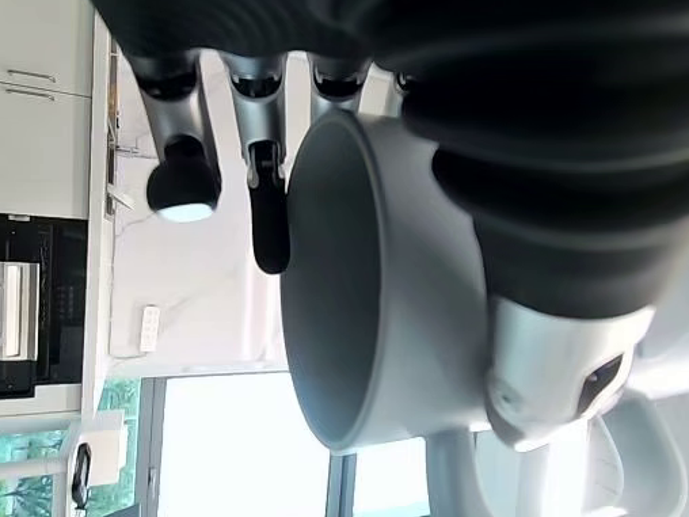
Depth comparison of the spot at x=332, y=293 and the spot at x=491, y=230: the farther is the spot at x=332, y=293.
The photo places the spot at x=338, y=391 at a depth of 13.1 cm.
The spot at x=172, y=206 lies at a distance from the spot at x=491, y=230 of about 8.4 cm.
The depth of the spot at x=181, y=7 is 7.3 cm.
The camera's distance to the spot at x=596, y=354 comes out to 7.2 cm.
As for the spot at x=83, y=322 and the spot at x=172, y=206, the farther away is the spot at x=83, y=322.
